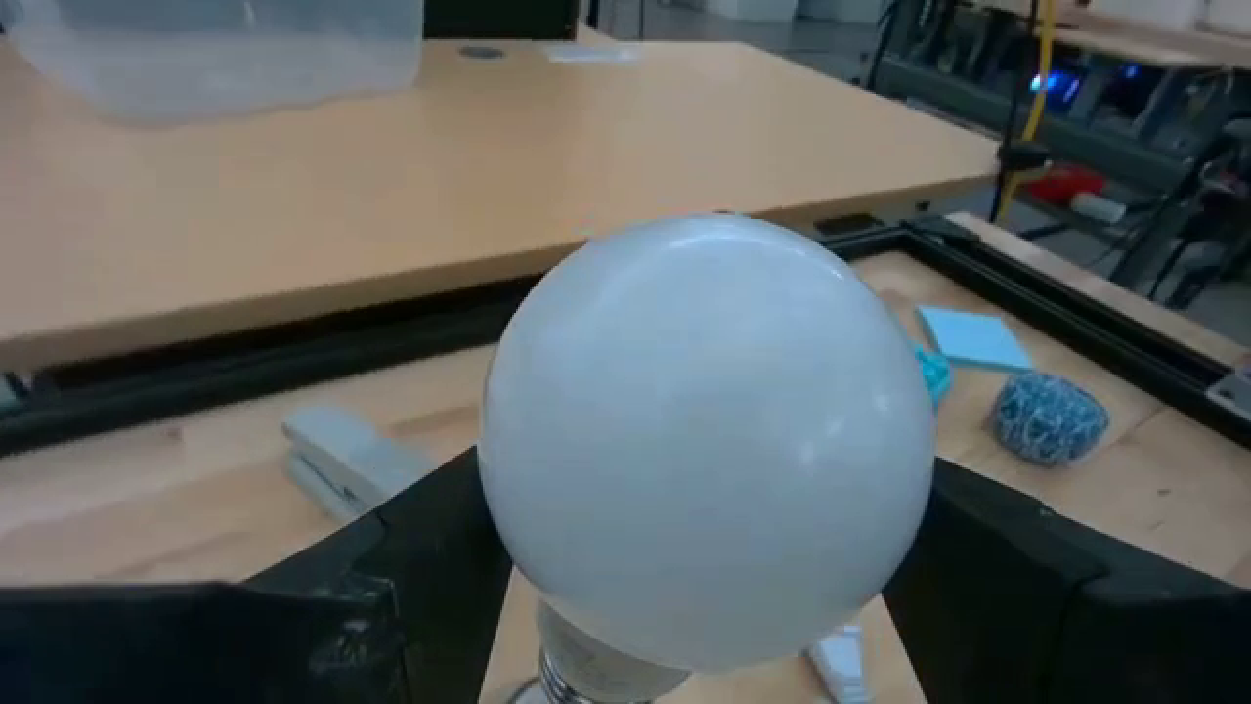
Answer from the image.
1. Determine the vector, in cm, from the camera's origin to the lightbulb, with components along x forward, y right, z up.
(6.8, 0.8, -1.0)
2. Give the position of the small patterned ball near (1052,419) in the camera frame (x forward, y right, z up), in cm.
(39.2, 26.3, -3.8)
